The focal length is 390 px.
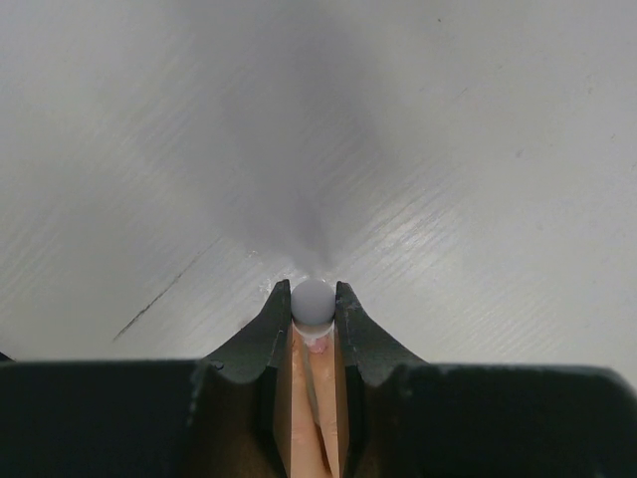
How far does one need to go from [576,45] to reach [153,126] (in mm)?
156

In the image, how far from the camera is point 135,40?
134 millimetres

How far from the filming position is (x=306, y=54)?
137 mm

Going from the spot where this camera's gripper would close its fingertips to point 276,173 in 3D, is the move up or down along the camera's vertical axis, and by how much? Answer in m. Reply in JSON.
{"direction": "up", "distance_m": 0.045}

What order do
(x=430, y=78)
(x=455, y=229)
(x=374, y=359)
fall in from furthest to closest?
(x=455, y=229), (x=430, y=78), (x=374, y=359)

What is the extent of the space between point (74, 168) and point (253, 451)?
0.453 ft

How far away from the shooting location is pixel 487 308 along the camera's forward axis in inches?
6.92

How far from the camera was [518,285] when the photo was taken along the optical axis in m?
0.172

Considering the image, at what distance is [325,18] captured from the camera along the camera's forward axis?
0.133 metres

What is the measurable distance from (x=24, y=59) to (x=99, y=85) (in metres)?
0.026

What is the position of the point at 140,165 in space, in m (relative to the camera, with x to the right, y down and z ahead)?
(-0.069, -0.031, 0.150)

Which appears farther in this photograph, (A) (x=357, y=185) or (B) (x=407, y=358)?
(A) (x=357, y=185)

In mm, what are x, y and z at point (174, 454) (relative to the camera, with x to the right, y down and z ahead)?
(-12, 18, 33)

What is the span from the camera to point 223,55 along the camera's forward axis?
13.7cm

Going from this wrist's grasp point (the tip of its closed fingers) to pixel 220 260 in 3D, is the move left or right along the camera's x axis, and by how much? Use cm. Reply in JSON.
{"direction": "left", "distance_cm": 4.0}

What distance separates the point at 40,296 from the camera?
17.1cm

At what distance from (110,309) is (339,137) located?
0.125 m

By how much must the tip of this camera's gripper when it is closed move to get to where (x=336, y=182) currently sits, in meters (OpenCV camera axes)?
(0.009, -0.042, 0.004)

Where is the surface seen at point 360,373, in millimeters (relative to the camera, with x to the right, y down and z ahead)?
(7, 22, 67)

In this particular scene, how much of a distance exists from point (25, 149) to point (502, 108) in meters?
0.181

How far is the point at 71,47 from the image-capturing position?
0.135 m

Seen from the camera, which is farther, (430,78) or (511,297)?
(511,297)

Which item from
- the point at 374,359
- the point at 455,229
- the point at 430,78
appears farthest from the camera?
the point at 455,229

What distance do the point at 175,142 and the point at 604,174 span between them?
169 mm

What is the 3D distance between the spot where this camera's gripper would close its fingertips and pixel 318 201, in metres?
0.035

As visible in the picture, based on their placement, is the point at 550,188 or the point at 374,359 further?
the point at 550,188

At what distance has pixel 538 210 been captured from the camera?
15.9cm
